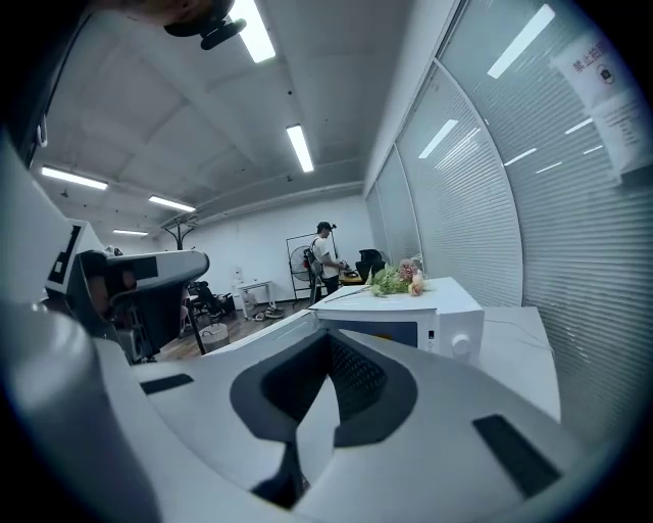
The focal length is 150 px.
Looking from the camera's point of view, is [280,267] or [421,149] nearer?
[421,149]

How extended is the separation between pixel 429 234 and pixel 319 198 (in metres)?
3.324

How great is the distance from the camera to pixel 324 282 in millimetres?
2481

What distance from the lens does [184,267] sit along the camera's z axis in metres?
0.124

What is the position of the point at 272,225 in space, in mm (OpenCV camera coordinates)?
(-1604, -964, 4312)

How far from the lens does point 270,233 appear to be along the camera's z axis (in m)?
4.320

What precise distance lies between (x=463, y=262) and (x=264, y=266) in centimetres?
447.1

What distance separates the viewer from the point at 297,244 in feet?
13.872

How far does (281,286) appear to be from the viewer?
434.2cm

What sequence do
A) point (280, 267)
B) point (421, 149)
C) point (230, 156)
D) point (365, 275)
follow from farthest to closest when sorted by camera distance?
point (280, 267), point (230, 156), point (365, 275), point (421, 149)

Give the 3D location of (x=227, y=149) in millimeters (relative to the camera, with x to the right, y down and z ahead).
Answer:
(-2287, -2463, 2703)

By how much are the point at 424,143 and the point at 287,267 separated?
158.58 inches

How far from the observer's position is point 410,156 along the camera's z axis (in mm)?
1398

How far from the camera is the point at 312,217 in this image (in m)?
4.205

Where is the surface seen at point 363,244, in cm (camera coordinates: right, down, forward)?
(96.7, -36.6, 408.6)

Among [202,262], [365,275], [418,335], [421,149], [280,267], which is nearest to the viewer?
[202,262]

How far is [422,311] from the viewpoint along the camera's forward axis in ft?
1.044

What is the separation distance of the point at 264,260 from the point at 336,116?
3983 millimetres

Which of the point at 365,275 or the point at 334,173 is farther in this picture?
the point at 334,173

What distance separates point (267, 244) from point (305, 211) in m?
1.452

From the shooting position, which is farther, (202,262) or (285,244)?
(285,244)

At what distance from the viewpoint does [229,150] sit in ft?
9.035

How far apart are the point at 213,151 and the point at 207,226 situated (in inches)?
111.79
